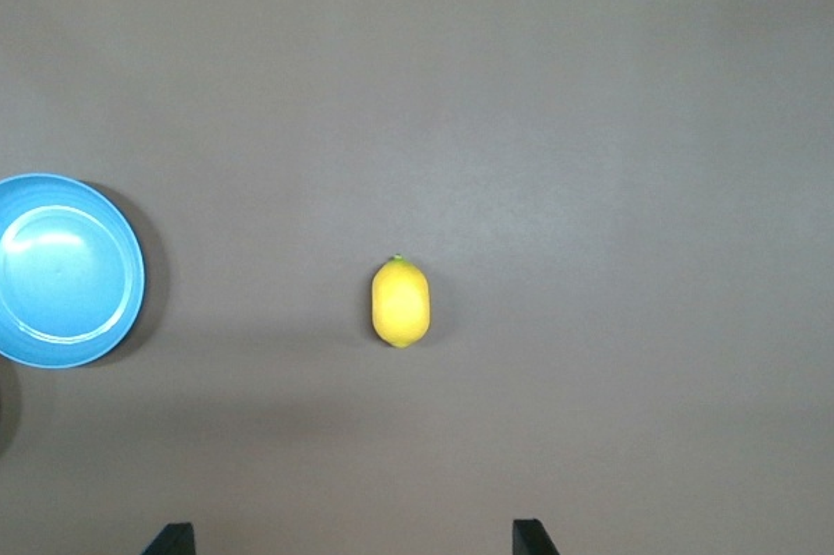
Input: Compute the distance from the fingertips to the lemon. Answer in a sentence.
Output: The fingertips are 36.5 cm from the lemon.
